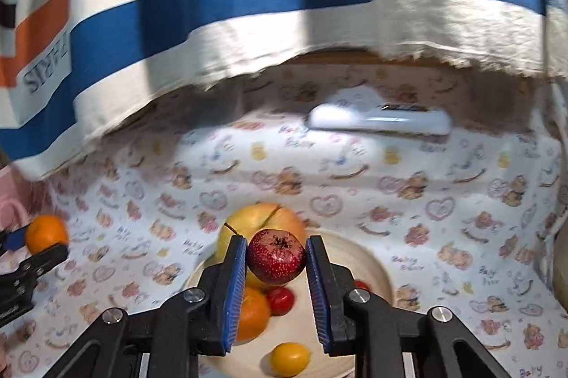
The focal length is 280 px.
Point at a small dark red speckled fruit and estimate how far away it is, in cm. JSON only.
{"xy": [275, 254], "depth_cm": 11.1}
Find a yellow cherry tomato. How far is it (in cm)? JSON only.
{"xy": [289, 359], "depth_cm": 16.4}
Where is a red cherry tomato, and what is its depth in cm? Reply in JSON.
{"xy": [282, 299], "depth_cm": 22.4}
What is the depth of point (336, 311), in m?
0.07
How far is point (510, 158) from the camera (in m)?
0.21
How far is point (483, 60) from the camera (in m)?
0.14
